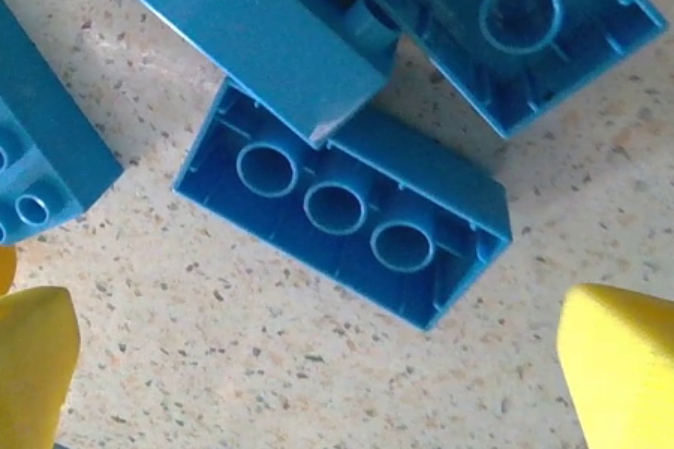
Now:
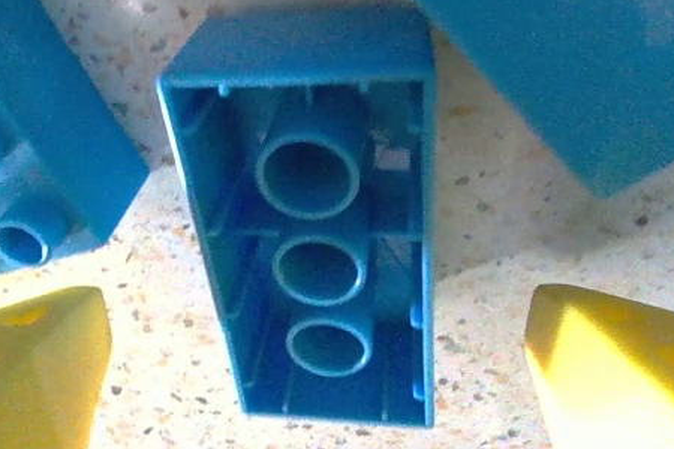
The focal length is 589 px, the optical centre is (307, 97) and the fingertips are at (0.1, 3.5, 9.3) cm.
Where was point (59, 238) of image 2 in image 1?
[56, 205]
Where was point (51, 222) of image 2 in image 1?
[51, 195]
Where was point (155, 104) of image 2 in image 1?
[120, 123]
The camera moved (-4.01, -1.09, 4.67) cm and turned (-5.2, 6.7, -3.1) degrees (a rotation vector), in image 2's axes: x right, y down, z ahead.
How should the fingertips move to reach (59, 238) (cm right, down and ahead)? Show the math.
Match in image 1: (56, 205)
Lens distortion: small
Without the rotation = (56, 205) rotated by (5.2, -6.7, 3.1) degrees = (-31, 139)
Shift in y = 139 − 238 = -99 px
Pixels from centre = 139 − 97 = 42 px
Depth = (focal length × move down − pixels from centre × move ahead) ÷ shift = (589 × (-1.09) − 42 × 4.67) ÷ (-99) = (-642.01 − 196.14) ÷ (-99) = -838.15 ÷ (-99) = 8.5 cm
Right of the camera = (x − centre x) × depth ÷ focal length = (59 − 307) × 8.5 ÷ 589 = -3.6 cm
Down from the camera = (y − centre y) × depth ÷ focal length = (238 − 97) × 8.5 ÷ 589 = 2.0 cm
Offset = (right, down, depth) − fingertips = (-3.6, 2.0, 8.5) − (0.1, 3.5, 9.3) = (-3.7, -1.5, -0.8) cm
Would closing now pinch that exact spot? maybe
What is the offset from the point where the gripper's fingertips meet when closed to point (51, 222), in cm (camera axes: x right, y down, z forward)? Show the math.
Match in image 1: (51, 195)
Lens distortion: small
Without the rotation = (51, 195) rotated by (5.2, -6.7, 3.1) degrees = (-36, 128)
Shift in y = 128 − 222 = -94 px
Pixels from centre = 128 − 97 = 31 px
Depth = (focal length × move down − pixels from centre × move ahead) ÷ shift = (589 × (-1.09) − 31 × 4.67) ÷ (-94) = (-642.01 − 144.77) ÷ (-94) = -786.78 ÷ (-94) = 8.4 cm
Right of the camera = (x − centre x) × depth ÷ focal length = (51 − 307) × 8.4 ÷ 589 = -3.7 cm
Down from the camera = (y − centre y) × depth ÷ focal length = (222 − 97) × 8.4 ÷ 589 = 1.8 cm
Offset = (right, down, depth) − fingertips = (-3.7, 1.8, 8.4) − (0.1, 3.5, 9.3) = (-3.8, -1.7, -0.9) cm
Would closing now pinch that exact spot? no
